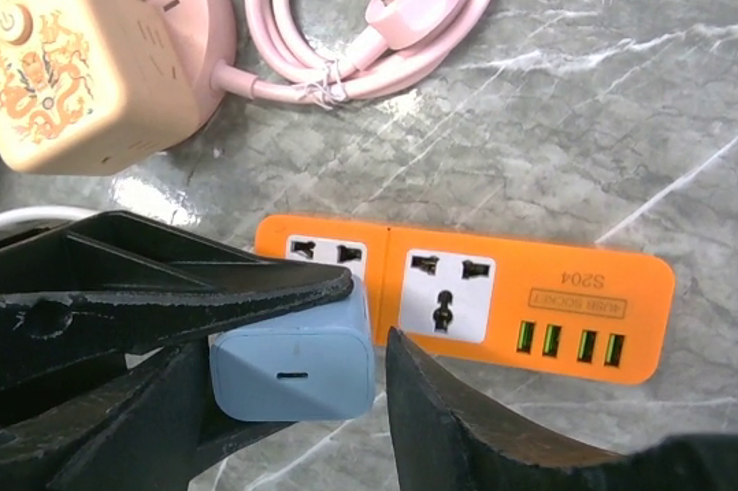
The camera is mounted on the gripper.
**From the camera's view, does putting your hand on the right side of the light blue charger plug and pushing move the light blue charger plug toward the orange power strip?
(A) no
(B) yes**
A

**If one person said the light blue charger plug is left of the orange power strip and another said the orange power strip is left of the light blue charger plug, which claim would be wrong, the first claim or the second claim?
(A) the second claim
(B) the first claim**
A

